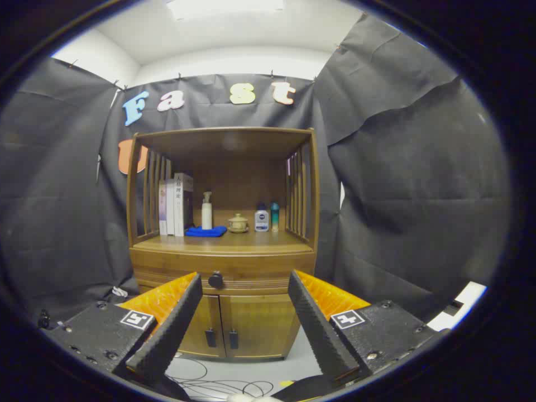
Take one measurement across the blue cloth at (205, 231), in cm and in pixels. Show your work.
Actual size ≈ 16.1 cm
Opposite edges: (185, 232), (225, 231)
Apparent size = sqrt((225 - 185)^2 + (232 - 231)^2) = 40 px
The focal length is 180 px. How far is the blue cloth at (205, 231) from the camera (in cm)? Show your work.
Depth = focal length * actual size / apparent size = 180 * 16.1 / 40 = 72.5 cm
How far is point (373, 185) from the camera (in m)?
0.732
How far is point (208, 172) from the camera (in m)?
0.826
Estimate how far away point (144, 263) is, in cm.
44.9
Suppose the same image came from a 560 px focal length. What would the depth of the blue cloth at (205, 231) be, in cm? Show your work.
Depth = focal length * actual size / apparent size = 560 * 16.1 / 40 = 225.4 cm
